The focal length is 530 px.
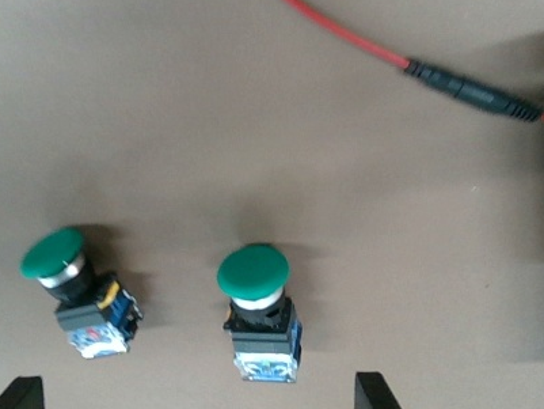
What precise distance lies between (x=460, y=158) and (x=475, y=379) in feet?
0.493

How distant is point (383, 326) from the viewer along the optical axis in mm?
313

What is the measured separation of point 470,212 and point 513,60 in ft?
0.250

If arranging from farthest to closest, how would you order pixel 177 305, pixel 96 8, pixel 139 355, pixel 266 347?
pixel 139 355 > pixel 177 305 > pixel 266 347 > pixel 96 8

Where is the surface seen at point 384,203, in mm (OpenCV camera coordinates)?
(56, -1, 269)

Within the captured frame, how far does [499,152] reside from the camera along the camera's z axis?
0.810 ft

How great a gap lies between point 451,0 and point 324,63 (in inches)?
2.22

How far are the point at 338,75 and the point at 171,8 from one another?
0.081 m

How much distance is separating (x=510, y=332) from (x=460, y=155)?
11.5 cm

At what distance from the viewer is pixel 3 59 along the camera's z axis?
0.830 ft

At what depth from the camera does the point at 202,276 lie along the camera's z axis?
312 millimetres

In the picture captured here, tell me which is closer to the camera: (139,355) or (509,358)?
(509,358)

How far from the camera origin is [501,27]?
218mm

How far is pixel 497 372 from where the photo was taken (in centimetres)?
32.0

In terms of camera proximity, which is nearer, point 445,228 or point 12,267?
point 445,228

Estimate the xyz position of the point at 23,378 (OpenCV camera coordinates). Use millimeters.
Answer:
(-69, 48, 143)

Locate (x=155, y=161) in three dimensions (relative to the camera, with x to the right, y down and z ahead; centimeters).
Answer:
(-6.2, -2.3, 27.3)

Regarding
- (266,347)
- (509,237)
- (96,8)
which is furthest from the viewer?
(266,347)

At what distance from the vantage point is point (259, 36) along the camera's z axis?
23.2cm

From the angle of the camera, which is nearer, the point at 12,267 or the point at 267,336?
the point at 267,336

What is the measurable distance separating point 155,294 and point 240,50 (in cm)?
16.4

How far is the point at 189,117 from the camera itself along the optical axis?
0.257 meters

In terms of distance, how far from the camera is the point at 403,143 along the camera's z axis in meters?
0.250
